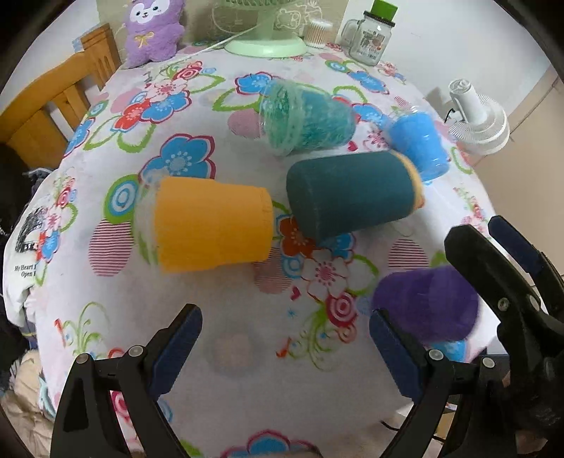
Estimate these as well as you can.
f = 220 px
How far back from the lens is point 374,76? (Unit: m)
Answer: 0.319
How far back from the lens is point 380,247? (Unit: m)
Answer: 0.190
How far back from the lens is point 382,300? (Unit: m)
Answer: 0.154
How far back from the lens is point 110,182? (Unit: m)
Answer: 0.173
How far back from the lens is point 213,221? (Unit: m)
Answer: 0.117
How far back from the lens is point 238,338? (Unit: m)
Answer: 0.150
